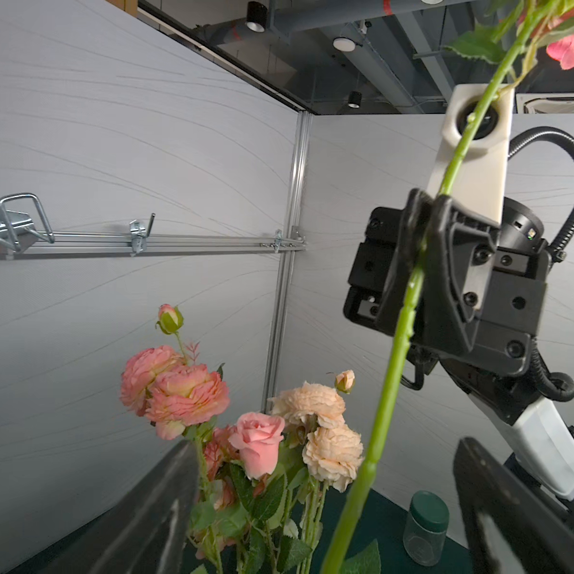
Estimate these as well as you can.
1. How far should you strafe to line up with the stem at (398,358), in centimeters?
right 2.9 cm
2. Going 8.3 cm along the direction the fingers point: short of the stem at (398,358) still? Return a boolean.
false
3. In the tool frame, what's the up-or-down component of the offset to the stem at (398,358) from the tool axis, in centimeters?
up 0.3 cm
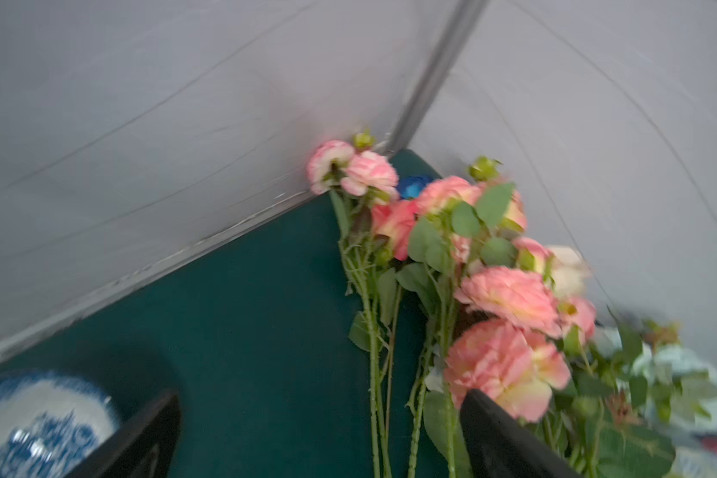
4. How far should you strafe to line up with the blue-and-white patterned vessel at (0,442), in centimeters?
left 19.6 cm
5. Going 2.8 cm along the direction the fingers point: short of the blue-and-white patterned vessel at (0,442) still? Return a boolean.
true
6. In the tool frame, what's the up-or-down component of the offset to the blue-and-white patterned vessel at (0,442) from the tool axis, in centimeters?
down 9.3 cm
